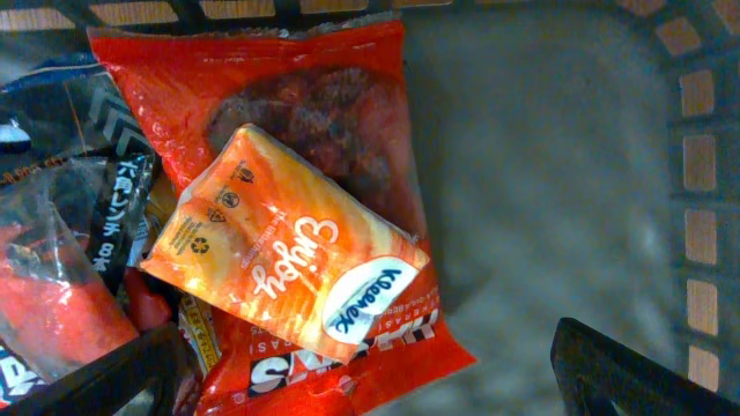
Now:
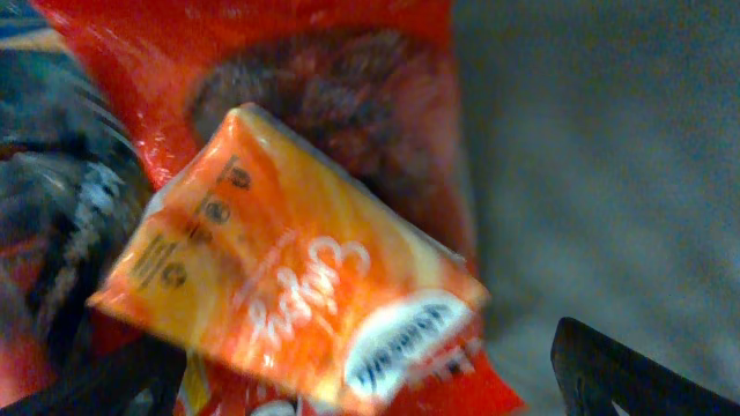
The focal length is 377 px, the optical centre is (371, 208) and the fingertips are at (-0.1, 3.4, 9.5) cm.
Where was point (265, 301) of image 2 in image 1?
[264, 265]
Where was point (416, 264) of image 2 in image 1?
[375, 237]
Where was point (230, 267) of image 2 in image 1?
[239, 240]
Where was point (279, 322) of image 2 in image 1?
[274, 282]
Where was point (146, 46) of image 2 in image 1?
[175, 85]
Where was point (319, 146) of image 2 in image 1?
[302, 154]
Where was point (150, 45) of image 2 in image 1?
[179, 84]
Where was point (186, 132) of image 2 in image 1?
[204, 145]
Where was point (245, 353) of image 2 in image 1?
[250, 304]
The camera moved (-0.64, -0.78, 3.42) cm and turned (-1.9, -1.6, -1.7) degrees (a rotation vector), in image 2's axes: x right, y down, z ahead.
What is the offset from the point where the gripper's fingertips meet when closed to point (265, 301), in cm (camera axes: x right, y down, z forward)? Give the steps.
Same point in image 1: (264, 265)
Lens distortion: small
Without the rotation = (264, 265) rotated by (1.9, 1.6, 1.7) degrees = (274, 249)
Shift in y = 249 − 301 = -52 px
Pixels from centre = 249 − 208 = 41 px
Depth = (focal length × move down − pixels from centre × move ahead) ÷ shift = (377 × (-0.78) − 41 × 3.42) ÷ (-52) = (-294.06 − 140.22) ÷ (-52) = -434.28 ÷ (-52) = 8.4 cm
Right of the camera = (x − centre x) × depth ÷ focal length = (265 − 371) × 8.4 ÷ 377 = -2.4 cm
Down from the camera = (y − centre y) × depth ÷ focal length = (301 − 208) × 8.4 ÷ 377 = 2.1 cm
From the fingertips = (right, down, depth) − fingertips = (-2.4, 2.1, 8.4) − (-0.1, 3.4, 9.5) = (-2.3, -1.3, -1.1) cm
Between the fingers? maybe
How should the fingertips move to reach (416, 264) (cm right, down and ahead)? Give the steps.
Same point in image 1: (375, 237)
Lens distortion: small
Without the rotation = (375, 237) rotated by (1.9, 1.6, 1.7) degrees = (385, 225)
Shift in y = 225 − 264 = -39 px
Pixels from centre = 225 − 208 = 17 px
Depth = (focal length × move down − pixels from centre × move ahead) ÷ shift = (377 × (-0.78) − 17 × 3.42) ÷ (-39) = (-294.06 − 58.14) ÷ (-39) = -352.2 ÷ (-39) = 9.0 cm
Right of the camera = (x − centre x) × depth ÷ focal length = (416 − 371) × 9.0 ÷ 377 = 1.1 cm
Down from the camera = (y − centre y) × depth ÷ focal length = (264 − 208) × 9.0 ÷ 377 = 1.3 cm
From the fingertips = (right, down, depth) − fingertips = (1.1, 1.3, 9.0) − (-0.1, 3.4, 9.5) = (1.2, -2.1, -0.5) cm
Between the fingers? no
